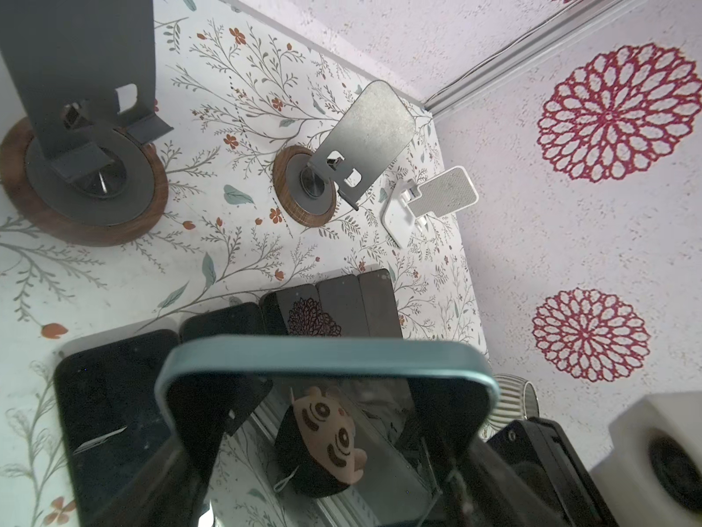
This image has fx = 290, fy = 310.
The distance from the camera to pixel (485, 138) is 69.2 centimeters.
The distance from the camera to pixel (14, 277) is 15.9 centimeters.
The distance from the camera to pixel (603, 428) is 61.5 centimeters.
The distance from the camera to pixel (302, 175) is 33.2 centimeters.
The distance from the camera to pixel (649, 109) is 53.4 centimeters.
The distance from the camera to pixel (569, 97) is 59.3 centimeters.
